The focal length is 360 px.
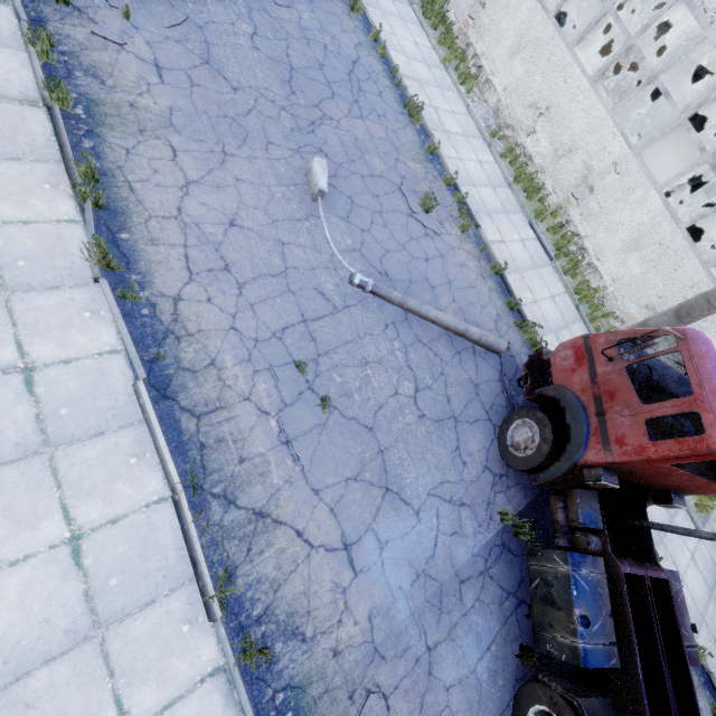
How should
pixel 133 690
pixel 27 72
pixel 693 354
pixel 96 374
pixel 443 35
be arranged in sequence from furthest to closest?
1. pixel 443 35
2. pixel 27 72
3. pixel 693 354
4. pixel 96 374
5. pixel 133 690

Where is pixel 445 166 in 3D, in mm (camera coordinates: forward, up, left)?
(10305, 5523, -2528)

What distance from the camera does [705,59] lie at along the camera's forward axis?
1323 centimetres

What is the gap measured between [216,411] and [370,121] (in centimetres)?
855

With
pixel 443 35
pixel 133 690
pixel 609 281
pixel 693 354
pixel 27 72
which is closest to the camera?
pixel 133 690

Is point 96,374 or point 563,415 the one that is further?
point 563,415

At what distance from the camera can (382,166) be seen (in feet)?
29.4

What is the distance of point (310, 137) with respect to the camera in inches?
316

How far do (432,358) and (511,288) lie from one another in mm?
3916

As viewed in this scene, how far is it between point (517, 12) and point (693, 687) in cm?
1809

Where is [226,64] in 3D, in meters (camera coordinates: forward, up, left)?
(7.52, 6.17, 2.76)

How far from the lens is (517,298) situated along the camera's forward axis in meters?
9.65

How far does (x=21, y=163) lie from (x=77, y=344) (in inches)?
108

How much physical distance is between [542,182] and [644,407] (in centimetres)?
1071

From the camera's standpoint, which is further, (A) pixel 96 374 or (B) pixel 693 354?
(B) pixel 693 354

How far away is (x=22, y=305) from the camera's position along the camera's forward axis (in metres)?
4.36

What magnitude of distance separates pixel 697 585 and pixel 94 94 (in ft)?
55.9

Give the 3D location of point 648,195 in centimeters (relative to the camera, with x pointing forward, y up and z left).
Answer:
(1073, 488, -870)

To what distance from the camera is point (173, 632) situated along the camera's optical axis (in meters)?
4.00

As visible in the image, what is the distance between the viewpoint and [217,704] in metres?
3.94

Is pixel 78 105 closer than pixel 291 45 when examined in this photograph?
Yes

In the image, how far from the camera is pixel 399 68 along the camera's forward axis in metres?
11.0

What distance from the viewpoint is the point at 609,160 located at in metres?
11.3
